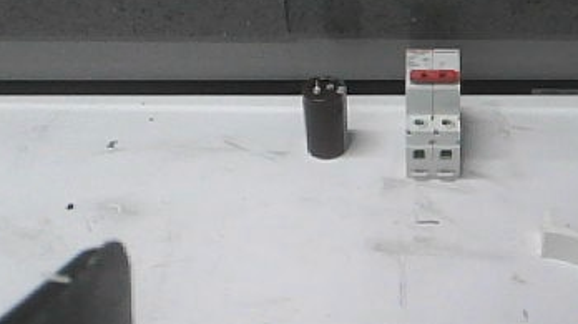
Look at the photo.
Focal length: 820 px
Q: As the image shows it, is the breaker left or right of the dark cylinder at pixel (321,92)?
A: right
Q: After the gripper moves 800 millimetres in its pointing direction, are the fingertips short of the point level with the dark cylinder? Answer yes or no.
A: No.
